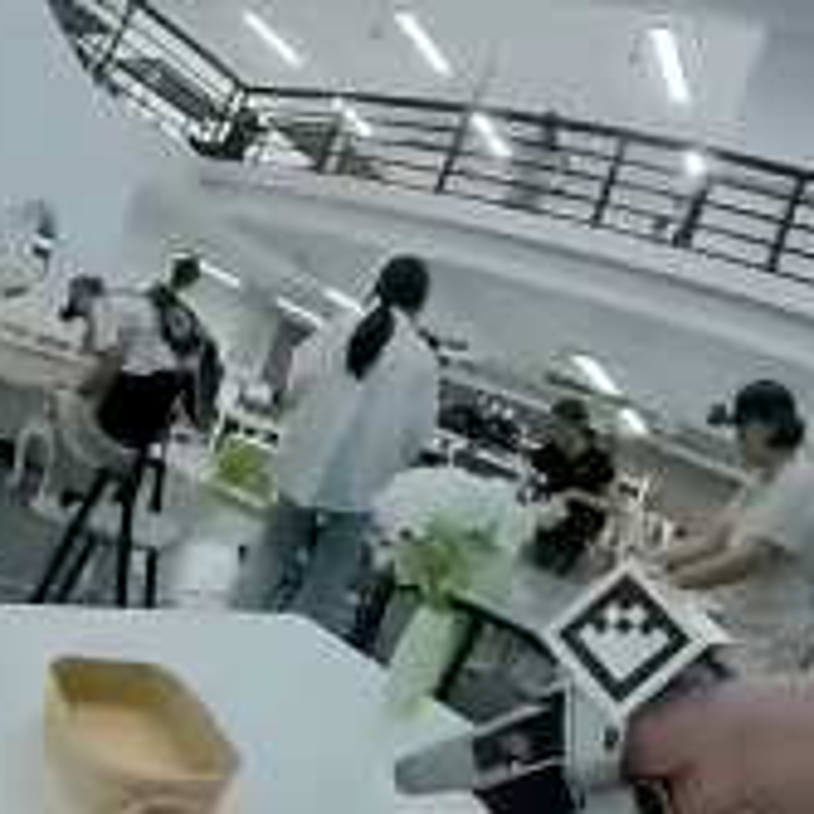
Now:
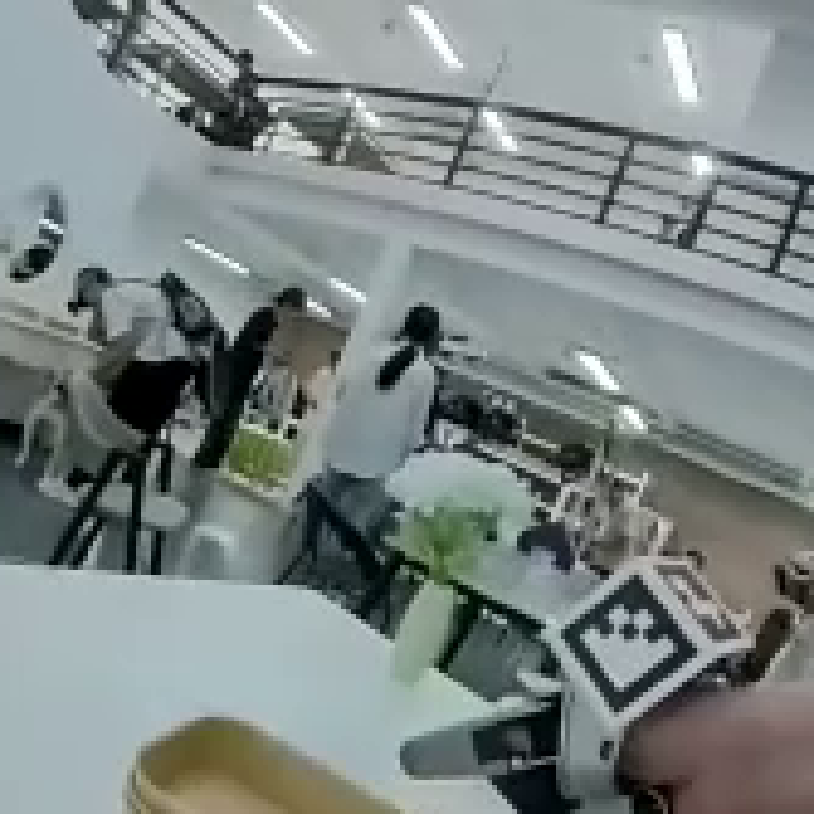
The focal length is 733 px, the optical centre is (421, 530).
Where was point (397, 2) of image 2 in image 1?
[384, 9]
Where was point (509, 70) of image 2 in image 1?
[499, 74]
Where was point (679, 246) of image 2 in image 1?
[675, 245]
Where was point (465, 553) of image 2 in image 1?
[461, 572]
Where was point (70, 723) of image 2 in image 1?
[13, 784]
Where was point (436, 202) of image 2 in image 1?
[429, 208]
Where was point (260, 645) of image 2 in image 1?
[238, 681]
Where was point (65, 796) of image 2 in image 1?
out of view
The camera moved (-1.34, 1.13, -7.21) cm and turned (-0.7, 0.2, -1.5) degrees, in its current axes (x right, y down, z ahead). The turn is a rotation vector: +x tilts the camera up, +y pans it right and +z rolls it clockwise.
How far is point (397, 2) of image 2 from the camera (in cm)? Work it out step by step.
In image 1: (384, 9)
Lens distortion: too large to triangulate
Estimated depth ≈ 510.5 cm
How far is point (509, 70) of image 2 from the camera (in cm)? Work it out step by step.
In image 1: (499, 74)
Lens distortion: too large to triangulate
Estimated depth ≈ 525.9 cm
